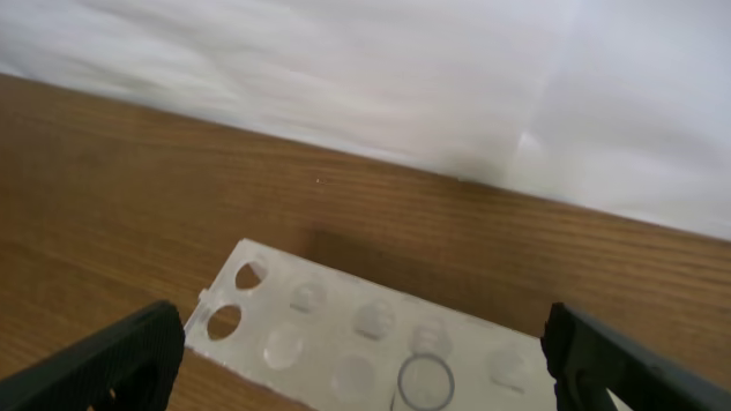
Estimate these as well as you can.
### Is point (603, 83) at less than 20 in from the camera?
Yes.

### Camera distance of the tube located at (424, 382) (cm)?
~14.8 cm.

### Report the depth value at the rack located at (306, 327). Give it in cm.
~16.1 cm.

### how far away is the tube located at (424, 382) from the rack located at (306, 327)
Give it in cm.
~5.3 cm.

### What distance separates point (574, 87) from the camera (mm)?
~222 mm.

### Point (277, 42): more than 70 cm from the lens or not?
No.

